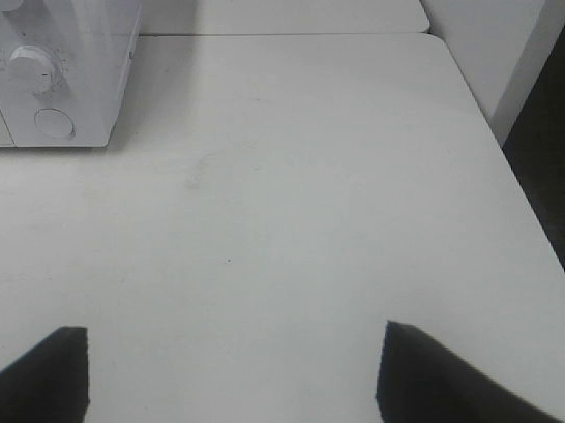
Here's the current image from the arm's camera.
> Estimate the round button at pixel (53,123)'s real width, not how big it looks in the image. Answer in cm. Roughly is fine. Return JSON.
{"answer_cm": 4}
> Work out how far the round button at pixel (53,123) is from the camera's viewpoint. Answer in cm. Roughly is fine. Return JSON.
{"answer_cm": 49}
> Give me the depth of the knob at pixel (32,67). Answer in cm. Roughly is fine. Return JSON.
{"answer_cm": 43}
